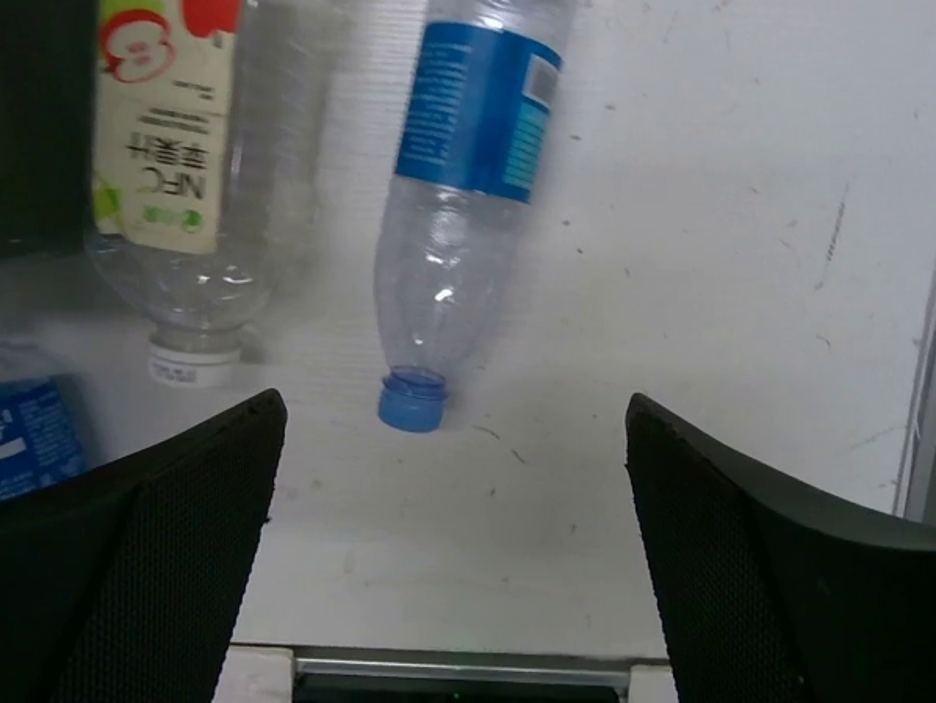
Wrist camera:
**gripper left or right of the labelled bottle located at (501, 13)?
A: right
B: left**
B: left

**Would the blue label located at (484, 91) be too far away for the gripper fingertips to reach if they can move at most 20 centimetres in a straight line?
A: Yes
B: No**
B: No

